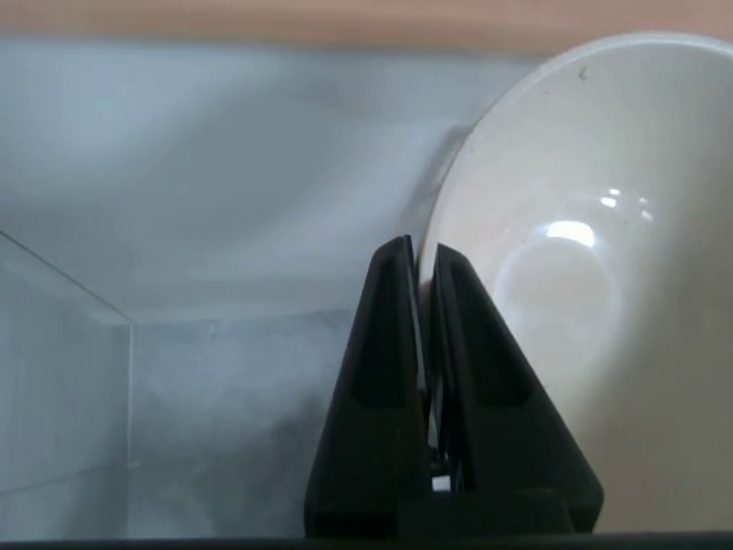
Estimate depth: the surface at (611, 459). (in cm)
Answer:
Maybe 16.6 cm.
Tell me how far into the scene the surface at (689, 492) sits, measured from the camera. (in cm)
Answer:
The surface at (689, 492) sits about 15.3 cm away.
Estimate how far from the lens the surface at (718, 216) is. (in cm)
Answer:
I'd estimate 16.1 cm.
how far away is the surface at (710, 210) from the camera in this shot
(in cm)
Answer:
Around 16.1 cm.
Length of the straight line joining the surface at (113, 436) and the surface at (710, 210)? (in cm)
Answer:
About 81.2 cm.
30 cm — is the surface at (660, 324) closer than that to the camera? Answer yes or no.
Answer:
yes
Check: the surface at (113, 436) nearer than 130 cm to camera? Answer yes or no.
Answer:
yes
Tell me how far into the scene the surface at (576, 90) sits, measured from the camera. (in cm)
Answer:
Depth: 13.3 cm.
